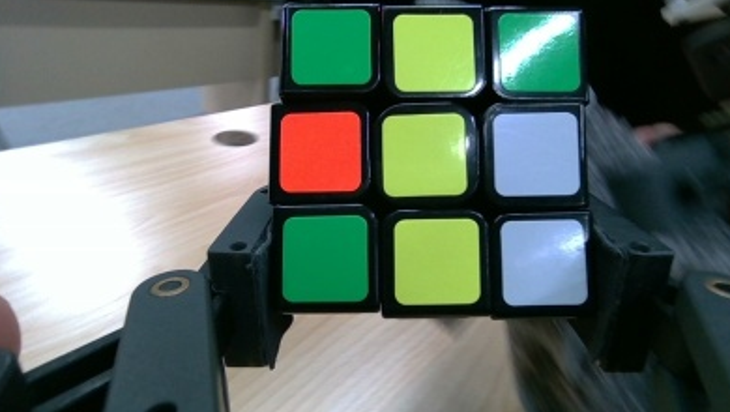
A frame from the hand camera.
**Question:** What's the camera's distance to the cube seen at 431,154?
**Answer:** 80 millimetres

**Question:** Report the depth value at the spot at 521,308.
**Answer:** 77 millimetres

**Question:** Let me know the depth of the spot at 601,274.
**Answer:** 75 millimetres

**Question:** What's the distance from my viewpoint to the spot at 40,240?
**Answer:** 286 millimetres

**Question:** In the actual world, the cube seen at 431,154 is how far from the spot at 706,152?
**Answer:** 136 millimetres

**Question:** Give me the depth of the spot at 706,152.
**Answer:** 150 millimetres

